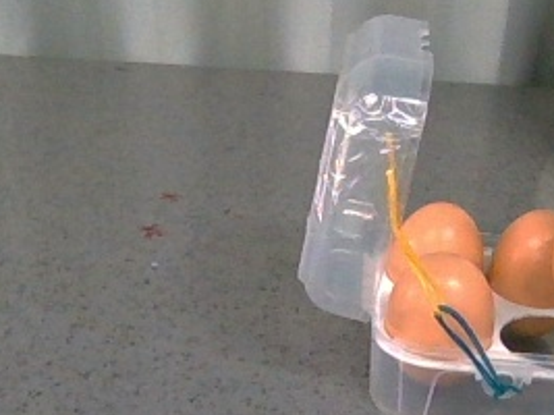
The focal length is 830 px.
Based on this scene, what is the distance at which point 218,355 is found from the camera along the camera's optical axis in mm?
355

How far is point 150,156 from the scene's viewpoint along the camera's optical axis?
0.57 metres

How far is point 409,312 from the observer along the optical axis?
12.02 inches

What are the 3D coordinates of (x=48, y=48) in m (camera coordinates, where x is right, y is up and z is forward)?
(-0.202, 0.139, 0.775)

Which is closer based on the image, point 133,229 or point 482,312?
point 482,312

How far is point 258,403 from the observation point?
0.33 meters

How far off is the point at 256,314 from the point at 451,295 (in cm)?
11.4

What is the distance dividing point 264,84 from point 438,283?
460 mm

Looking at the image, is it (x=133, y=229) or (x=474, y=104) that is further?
(x=474, y=104)

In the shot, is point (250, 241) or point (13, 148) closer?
point (250, 241)

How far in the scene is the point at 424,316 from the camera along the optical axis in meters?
0.30

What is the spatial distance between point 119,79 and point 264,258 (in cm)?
35.0

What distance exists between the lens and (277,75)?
0.77 m

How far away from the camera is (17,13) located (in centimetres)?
76.5

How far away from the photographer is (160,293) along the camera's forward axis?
0.40 metres

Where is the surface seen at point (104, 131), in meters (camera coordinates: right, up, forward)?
(-0.123, 0.052, 0.614)

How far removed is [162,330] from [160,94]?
1.203ft

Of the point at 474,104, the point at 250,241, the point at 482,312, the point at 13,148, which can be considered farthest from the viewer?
the point at 474,104

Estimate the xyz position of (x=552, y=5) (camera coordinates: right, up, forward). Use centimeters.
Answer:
(23.4, 16.9, 72.0)

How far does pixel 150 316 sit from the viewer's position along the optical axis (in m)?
0.38

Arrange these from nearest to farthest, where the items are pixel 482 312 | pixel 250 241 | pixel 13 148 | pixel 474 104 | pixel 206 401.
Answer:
pixel 482 312 → pixel 206 401 → pixel 250 241 → pixel 13 148 → pixel 474 104

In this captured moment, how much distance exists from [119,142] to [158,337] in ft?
0.84

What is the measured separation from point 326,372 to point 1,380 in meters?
0.13
